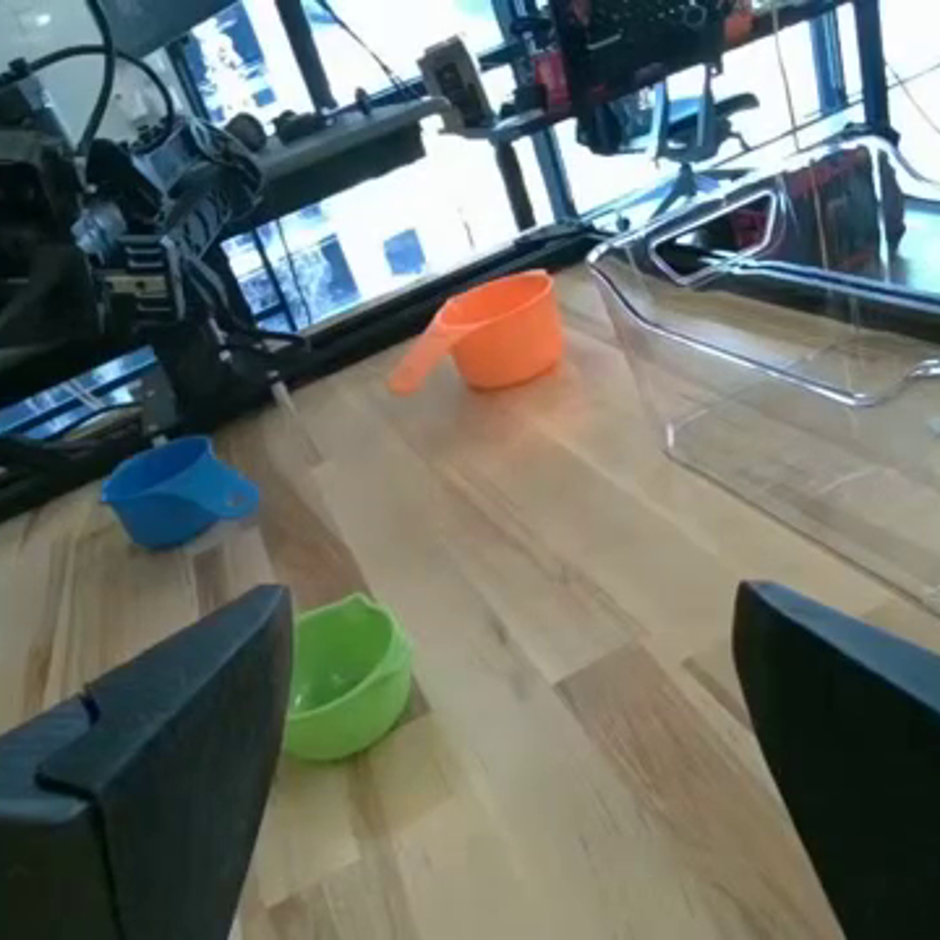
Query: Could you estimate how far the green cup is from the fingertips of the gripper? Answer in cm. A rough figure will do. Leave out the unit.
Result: 26
